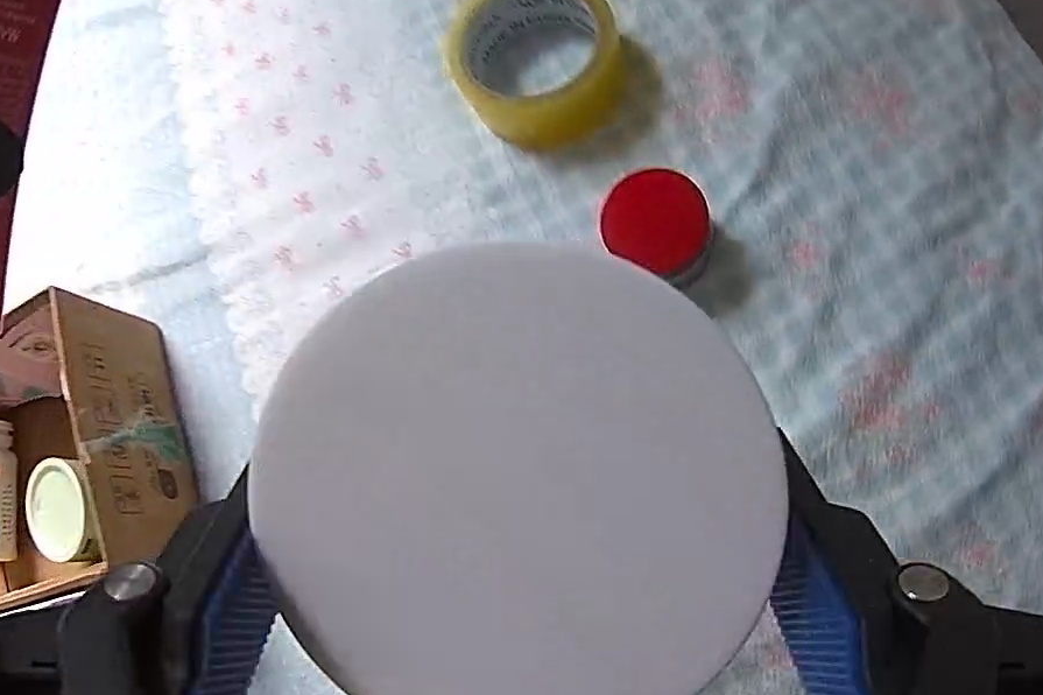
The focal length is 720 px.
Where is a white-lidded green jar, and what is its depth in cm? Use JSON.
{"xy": [521, 496], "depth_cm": 7.6}
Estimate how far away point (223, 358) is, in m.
0.41
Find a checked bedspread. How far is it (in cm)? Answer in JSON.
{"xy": [928, 274], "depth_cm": 31.6}
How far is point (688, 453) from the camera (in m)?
0.08
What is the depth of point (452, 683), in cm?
7.4
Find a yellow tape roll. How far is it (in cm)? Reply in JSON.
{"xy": [533, 58], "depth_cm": 41.3}
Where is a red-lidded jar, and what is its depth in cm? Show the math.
Location: (656, 220)
Edges: (606, 193), (712, 246)
Apparent size = √((712 - 606)² + (246 - 193)²) = 119 px
True size ≈ 5.6 cm
Distance from the camera = focal length · true size / apparent size = 720 · 5.6 / 119 = 33.9 cm
